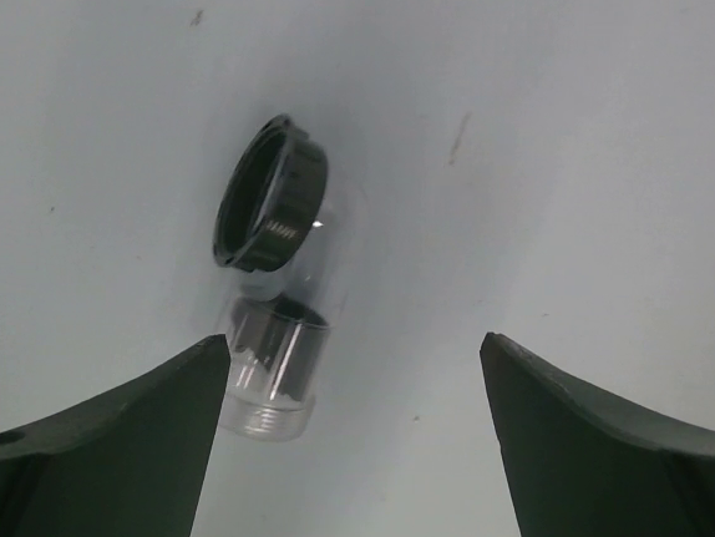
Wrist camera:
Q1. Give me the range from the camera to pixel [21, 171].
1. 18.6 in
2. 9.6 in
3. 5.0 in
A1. 2.

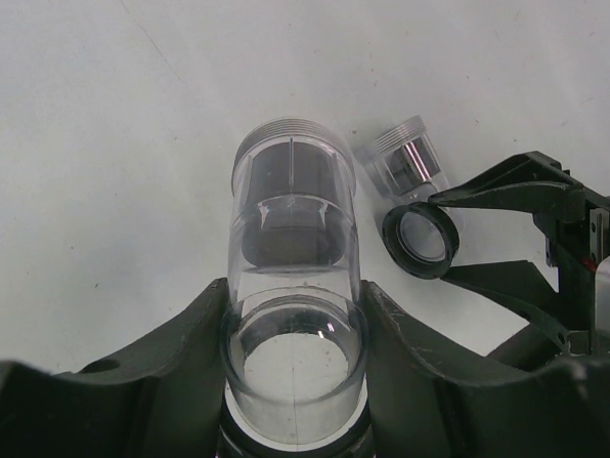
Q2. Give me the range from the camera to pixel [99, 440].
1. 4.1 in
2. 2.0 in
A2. 2.

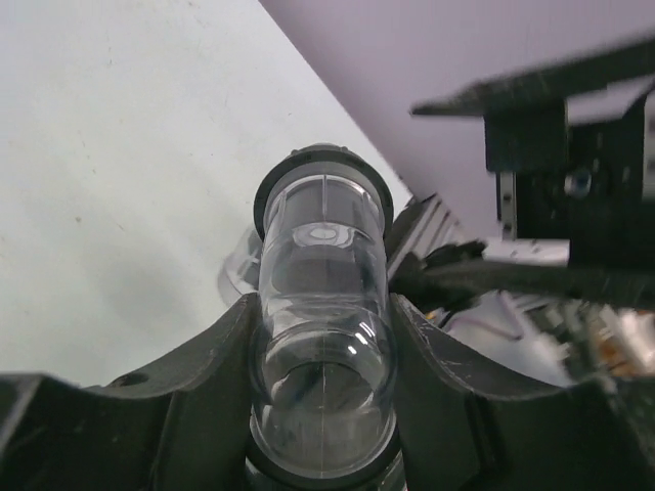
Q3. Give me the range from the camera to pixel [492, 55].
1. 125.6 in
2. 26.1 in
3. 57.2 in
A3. 2.

